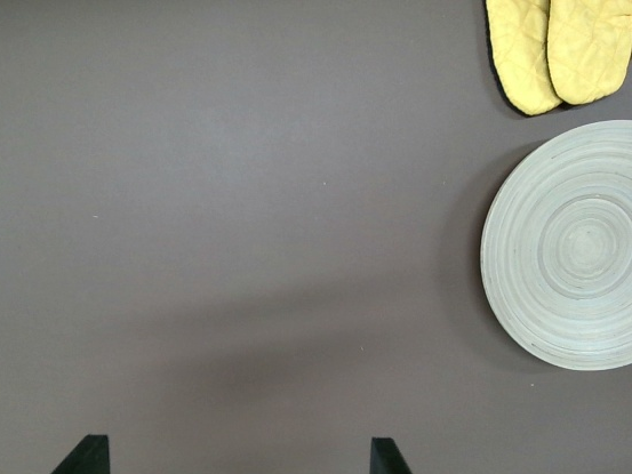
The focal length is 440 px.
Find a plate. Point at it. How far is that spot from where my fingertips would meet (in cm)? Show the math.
Where the fingertips would meet: pixel (242, 446), depth ~ 16.4 cm
Plate: pixel (557, 234), depth ~ 53.9 cm
Ahead = object depth - fingertip depth = 53.9 - 16.4 = 37.5 cm
Right of the fingertips ~ 36.3 cm
Down from the fingertips ~ -11.7 cm
Total distance = sqrt(ahead**2 + right**2 + down**2) = sqrt(37.5**2 + 36.3**2 + (-11.7)**2) = 53.5 cm
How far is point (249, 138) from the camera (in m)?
0.522
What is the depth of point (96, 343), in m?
0.556
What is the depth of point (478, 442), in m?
0.591
